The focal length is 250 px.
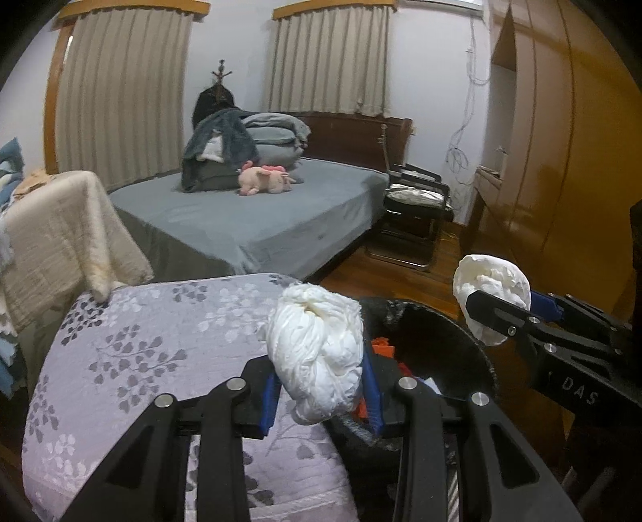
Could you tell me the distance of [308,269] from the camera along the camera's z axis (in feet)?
3.846

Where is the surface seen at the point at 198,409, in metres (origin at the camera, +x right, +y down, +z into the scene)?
(-0.039, 0.044, 0.063)

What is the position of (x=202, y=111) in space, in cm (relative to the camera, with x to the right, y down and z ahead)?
(-133.7, -183.4, 210.3)

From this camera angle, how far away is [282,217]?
98.8 cm

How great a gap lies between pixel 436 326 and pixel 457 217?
6.998ft

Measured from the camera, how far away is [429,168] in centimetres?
209.0

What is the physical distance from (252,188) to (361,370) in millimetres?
1338

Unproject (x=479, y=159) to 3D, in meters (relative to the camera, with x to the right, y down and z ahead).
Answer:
(1.512, -1.087, 1.797)

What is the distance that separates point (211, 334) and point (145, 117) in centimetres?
259.4

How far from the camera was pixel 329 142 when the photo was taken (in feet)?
7.778

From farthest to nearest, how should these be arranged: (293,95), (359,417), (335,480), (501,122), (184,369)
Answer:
(293,95), (501,122), (359,417), (184,369), (335,480)

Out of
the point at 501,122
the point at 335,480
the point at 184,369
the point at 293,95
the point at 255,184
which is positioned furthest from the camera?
the point at 293,95

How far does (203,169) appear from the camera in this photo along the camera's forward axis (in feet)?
4.346

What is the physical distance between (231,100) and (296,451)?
3.264 metres

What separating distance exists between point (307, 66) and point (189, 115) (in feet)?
4.775

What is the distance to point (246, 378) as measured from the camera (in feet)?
0.270

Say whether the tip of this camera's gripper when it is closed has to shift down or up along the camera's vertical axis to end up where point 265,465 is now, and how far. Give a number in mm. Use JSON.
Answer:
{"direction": "down", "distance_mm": 199}

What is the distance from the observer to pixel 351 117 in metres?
2.143

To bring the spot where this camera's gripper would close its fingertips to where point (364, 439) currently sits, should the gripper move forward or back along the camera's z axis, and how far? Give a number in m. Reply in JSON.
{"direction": "forward", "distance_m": 0.108}

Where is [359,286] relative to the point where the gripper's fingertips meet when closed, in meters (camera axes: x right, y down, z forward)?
(0.226, 0.039, 1.288)

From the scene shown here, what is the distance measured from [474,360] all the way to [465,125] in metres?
2.328

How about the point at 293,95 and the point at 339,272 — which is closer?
the point at 339,272

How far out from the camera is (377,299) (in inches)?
18.48

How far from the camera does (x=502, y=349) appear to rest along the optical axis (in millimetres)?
526

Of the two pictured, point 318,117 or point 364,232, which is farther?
point 318,117

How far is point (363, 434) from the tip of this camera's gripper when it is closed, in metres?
0.199
